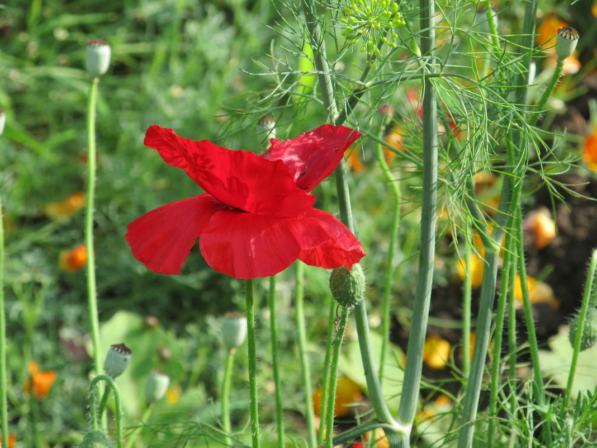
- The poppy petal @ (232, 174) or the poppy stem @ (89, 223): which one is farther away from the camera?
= poppy stem
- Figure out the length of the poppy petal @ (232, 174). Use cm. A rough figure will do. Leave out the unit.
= 6
